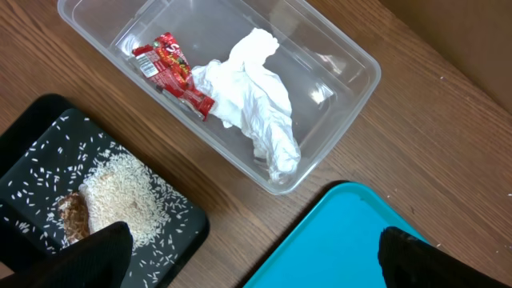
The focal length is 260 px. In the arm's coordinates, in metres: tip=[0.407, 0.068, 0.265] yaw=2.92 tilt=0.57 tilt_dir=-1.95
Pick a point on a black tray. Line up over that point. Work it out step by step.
Black tray: at (38, 146)
Where the gripper would land: (236, 190)
Offset right in the picture ≈ -0.267 m
Offset up in the picture ≈ 0.057 m
Picture right, in the arm's axes = (cos(yaw), sin(yaw)) = (cos(2.92), sin(2.92)) = (-0.976, 0.220)
Picture up, in the arm's axes = (-sin(yaw), cos(yaw)) = (-0.220, -0.976)
Move = offset right * picture right + offset up * picture up = -0.267 * (-0.976, 0.220) + 0.057 * (-0.220, -0.976) = (0.248, -0.114) m
New position = tip + move = (0.407, 0.068) + (0.248, -0.114) = (0.655, -0.046) m
Distance to move = sqrt(0.248^2 + (-0.114)^2) = 0.273 m
Lined up before the move (within 0.02 m)? 0.273 >= 0.02, so no
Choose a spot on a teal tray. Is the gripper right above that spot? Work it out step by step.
Teal tray: at (324, 257)
Where the gripper would land: (236, 190)
Offset right in the picture ≈ 0.126 m
Offset up in the picture ≈ -0.094 m
Picture right, in the arm's axes = (cos(yaw), sin(yaw)) = (cos(2.92), sin(2.92)) = (-0.976, 0.220)
Picture up, in the arm's axes = (-sin(yaw), cos(yaw)) = (-0.220, -0.976)
Move = offset right * picture right + offset up * picture up = 0.126 * (-0.976, 0.220) + (-0.094) * (-0.220, -0.976) = (-0.102, 0.119) m
New position = tip + move = (0.407, 0.068) + (-0.102, 0.119) = (0.305, 0.187) m
Distance to move = sqrt((-0.102)^2 + 0.119^2) = 0.157 m
Lined up (within 0.02 m)? 0.157 >= 0.02, so no
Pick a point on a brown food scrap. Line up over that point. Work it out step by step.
Brown food scrap: at (74, 212)
Where the gripper would land: (236, 190)
Offset right in the picture ≈ -0.204 m
Offset up in the picture ≈ -0.027 m
Picture right, in the arm's axes = (cos(yaw), sin(yaw)) = (cos(2.92), sin(2.92)) = (-0.976, 0.220)
Picture up, in the arm's axes = (-sin(yaw), cos(yaw)) = (-0.220, -0.976)
Move = offset right * picture right + offset up * picture up = -0.204 * (-0.976, 0.220) + (-0.027) * (-0.220, -0.976) = (0.205, -0.019) m
New position = tip + move = (0.407, 0.068) + (0.205, -0.019) = (0.612, 0.049) m
Distance to move = sqrt(0.205^2 + (-0.019)^2) = 0.206 m
Lined up before the move (within 0.02 m)? 0.206 >= 0.02, so no
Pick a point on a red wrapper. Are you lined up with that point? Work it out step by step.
Red wrapper: at (161, 58)
Where the gripper would land: (236, 190)
Offset right in the picture ≈ -0.104 m
Offset up in the picture ≈ 0.176 m
Picture right, in the arm's axes = (cos(yaw), sin(yaw)) = (cos(2.92), sin(2.92)) = (-0.976, 0.220)
Picture up, in the arm's axes = (-sin(yaw), cos(yaw)) = (-0.220, -0.976)
Move = offset right * picture right + offset up * picture up = -0.104 * (-0.976, 0.220) + 0.176 * (-0.220, -0.976) = (0.063, -0.195) m
New position = tip + move = (0.407, 0.068) + (0.063, -0.195) = (0.470, -0.127) m
Distance to move = sqrt(0.063^2 + (-0.195)^2) = 0.205 m
Lined up (within 0.02 m)? 0.205 >= 0.02, so no
